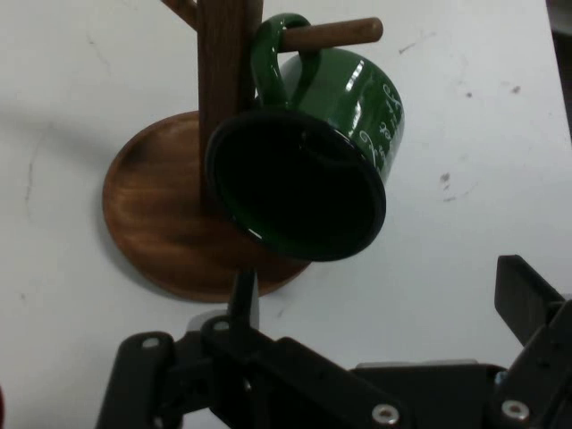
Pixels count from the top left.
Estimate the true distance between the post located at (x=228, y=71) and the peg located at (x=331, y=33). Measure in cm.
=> About 4.7 centimetres, straight-line.
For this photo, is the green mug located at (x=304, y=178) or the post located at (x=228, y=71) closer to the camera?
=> The nearer one is the post.
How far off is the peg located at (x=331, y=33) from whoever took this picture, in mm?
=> I'd estimate 220 millimetres.
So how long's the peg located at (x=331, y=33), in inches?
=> Estimated 1.7 inches.
